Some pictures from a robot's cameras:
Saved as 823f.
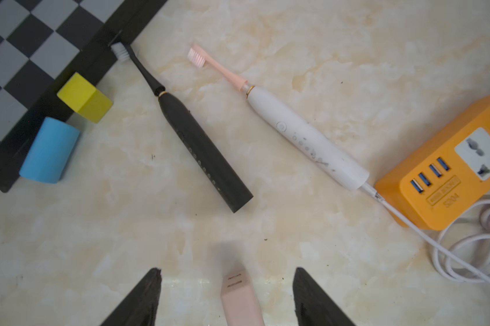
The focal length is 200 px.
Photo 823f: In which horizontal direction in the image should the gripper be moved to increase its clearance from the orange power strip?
left

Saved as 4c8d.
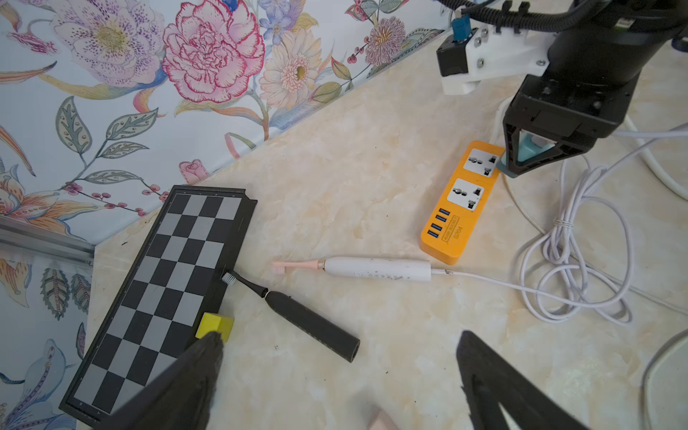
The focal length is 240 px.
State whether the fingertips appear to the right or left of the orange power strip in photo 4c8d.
left

